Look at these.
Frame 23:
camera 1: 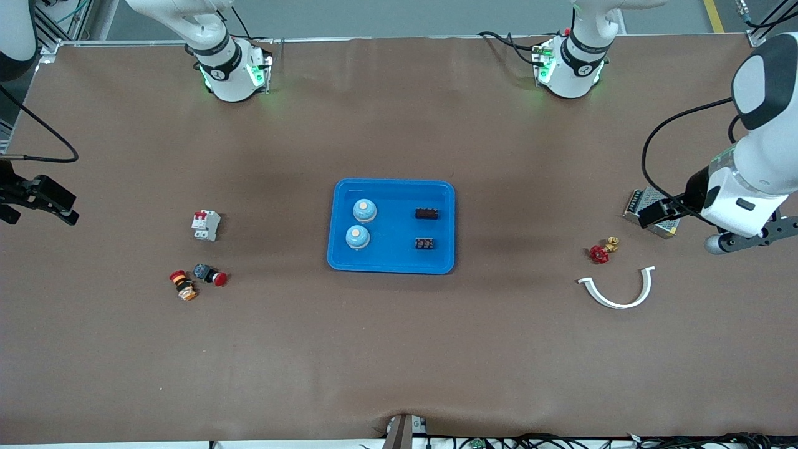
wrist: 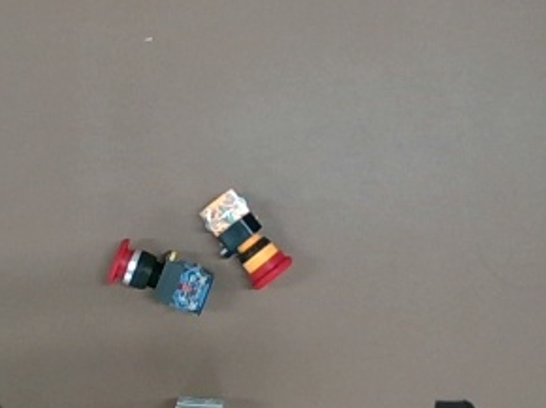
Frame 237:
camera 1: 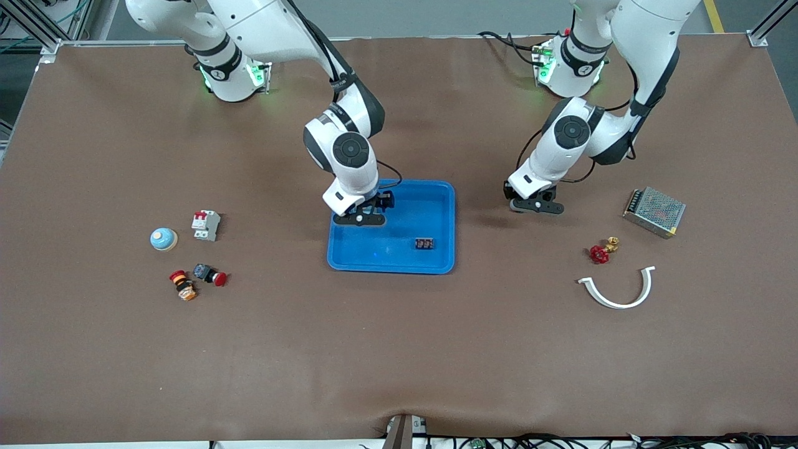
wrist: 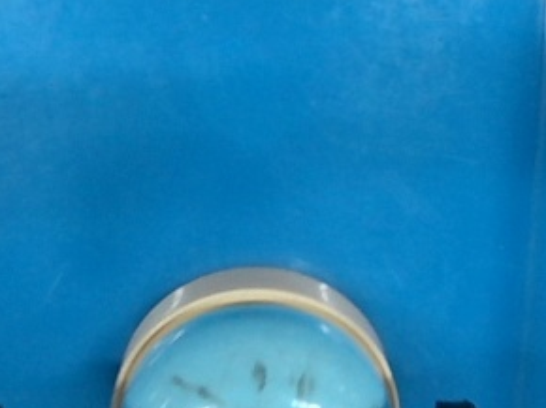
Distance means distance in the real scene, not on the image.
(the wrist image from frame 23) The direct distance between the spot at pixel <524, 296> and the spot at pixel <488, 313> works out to three centimetres.
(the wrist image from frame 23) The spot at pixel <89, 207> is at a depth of fifty-nine centimetres.
